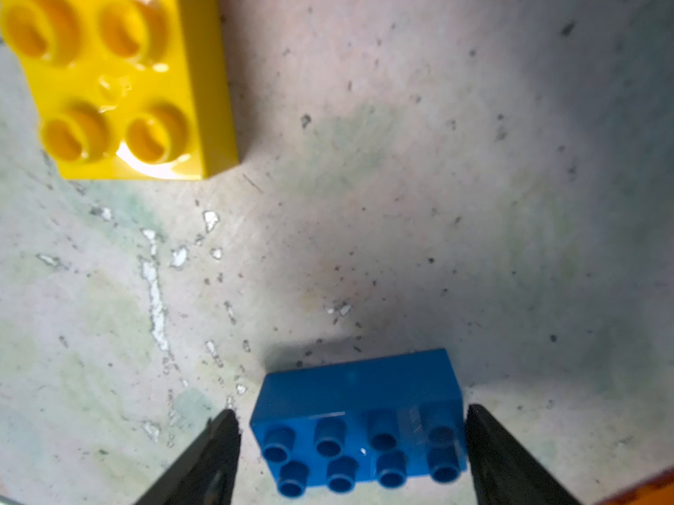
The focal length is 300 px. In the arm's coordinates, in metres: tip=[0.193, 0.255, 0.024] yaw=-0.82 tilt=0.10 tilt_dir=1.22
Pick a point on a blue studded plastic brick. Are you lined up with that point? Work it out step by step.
Blue studded plastic brick: pixel (353, 423)
Going straight down, the gripper lands at: (345, 417)
Gap right in the image ≈ 0.003 m
Gap up in the image ≈ 0.006 m, ignoring height (the point only appears below the landing spot because of the viewpoint)
Image right, in the arm's axes = (cos(yaw), sin(yaw)) = (cos(-0.82), sin(-0.82)) = (0.682, -0.731)
Image up, in the arm's axes = (-sin(yaw), cos(yaw)) = (0.731, 0.682)
Move = gap right × image right + gap up × image up = 0.003 × (0.682, -0.731) + 0.006 × (0.731, 0.682) = (0.006, 0.002) m
Target = tip + move = (0.193, 0.255) + (0.006, 0.002) = (0.199, 0.257) m
Length of the move = √(0.006² + 0.002²) = 0.006 m
Lined up (within 0.02 m)? 0.006 < 0.02, so yes
